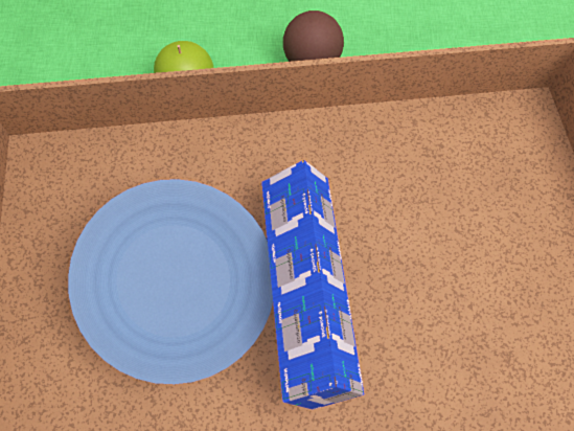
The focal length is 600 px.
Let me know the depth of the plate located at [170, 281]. ~52.3 cm
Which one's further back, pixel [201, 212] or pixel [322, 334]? pixel [201, 212]
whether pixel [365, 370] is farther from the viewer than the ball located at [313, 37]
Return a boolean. false
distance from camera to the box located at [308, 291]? ~47.3 cm
